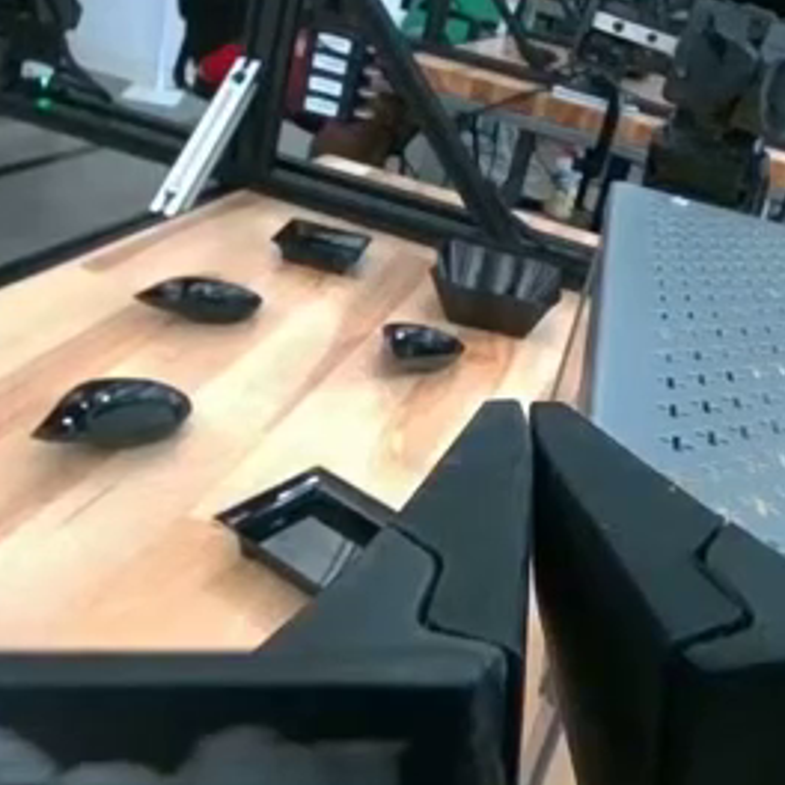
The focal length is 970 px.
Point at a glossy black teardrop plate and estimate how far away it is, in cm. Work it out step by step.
Pixel: (114, 414)
Opposite edges: (49, 413), (188, 413)
Size in the image = 188 - 49 = 139 px
Real size ≈ 6.0 cm
Distance = focal length * real size / size in the image = 970 * 6.0 / 139 = 41.9 cm
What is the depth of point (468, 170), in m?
0.767
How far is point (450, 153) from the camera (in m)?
0.763
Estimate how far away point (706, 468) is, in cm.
19.3
